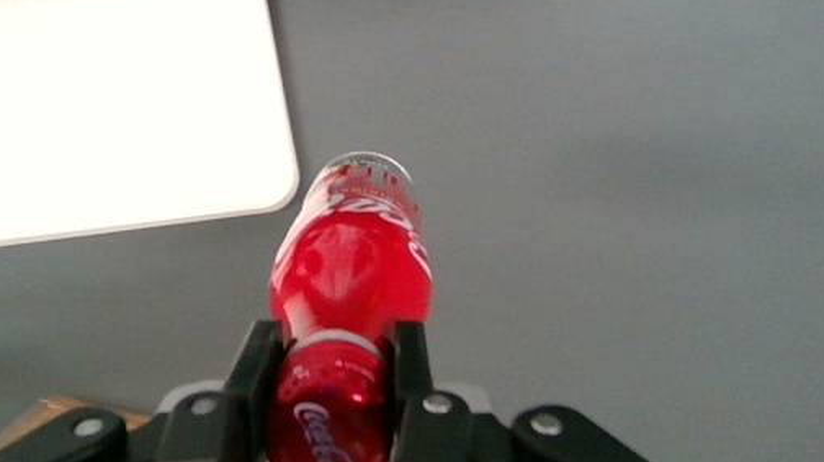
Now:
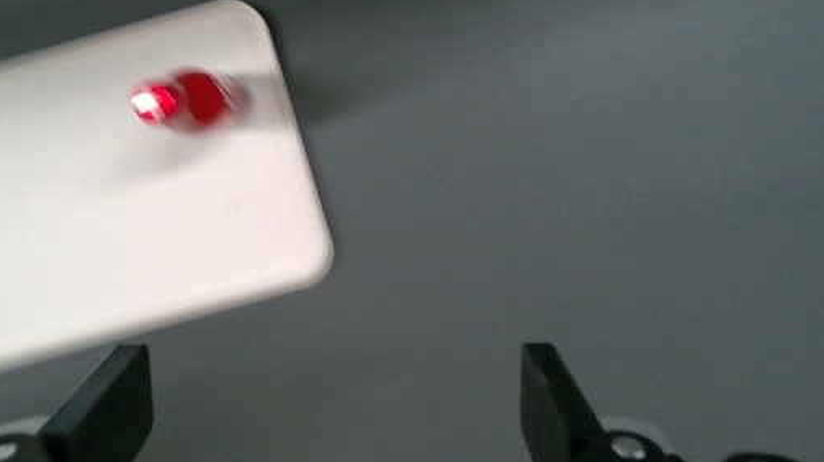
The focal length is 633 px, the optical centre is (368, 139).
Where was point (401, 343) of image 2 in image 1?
hidden
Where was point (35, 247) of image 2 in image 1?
[11, 138]
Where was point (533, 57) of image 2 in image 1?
[536, 6]
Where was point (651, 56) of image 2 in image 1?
[668, 20]
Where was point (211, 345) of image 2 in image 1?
[172, 256]
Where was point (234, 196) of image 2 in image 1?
[207, 113]
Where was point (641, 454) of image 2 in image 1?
on the gripper
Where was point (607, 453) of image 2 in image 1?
on the gripper
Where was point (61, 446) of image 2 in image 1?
on the gripper
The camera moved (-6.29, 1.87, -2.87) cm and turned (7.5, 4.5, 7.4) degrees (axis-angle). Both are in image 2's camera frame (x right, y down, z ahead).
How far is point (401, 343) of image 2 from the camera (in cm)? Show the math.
Same point in image 1: hidden, so can't triangulate
Depth by eye ≈ 58.7 cm
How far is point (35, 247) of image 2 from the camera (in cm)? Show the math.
Same point in image 1: (11, 138)
Lens distortion: small
With the camera's turn undone = (11, 138) rotated by (-7.5, -4.5, -7.4) degrees = (-55, 276)
Shift in x = -55 - 35 = -90 px
Pixels from centre = -55 - 368 = -423 px
Depth = (focal length · move right - pixels from centre · move ahead) / shift = (633 · (-6.29) - (-423) · (-2.87)) / (-90) = (-3981.57 - 1214.01) / (-90) = -5195.58 / (-90) = 57.7 cm
